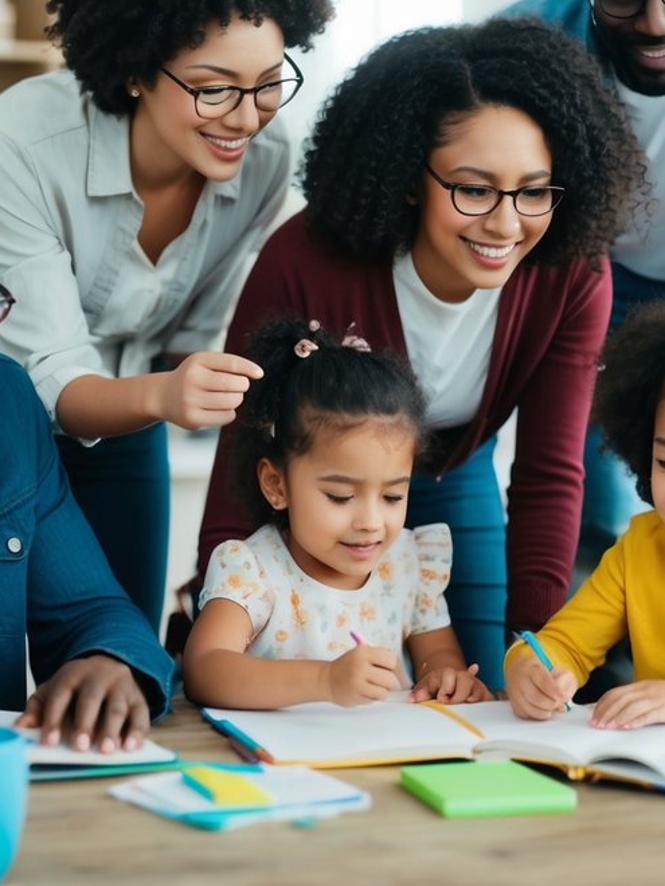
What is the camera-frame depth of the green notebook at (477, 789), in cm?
134.4
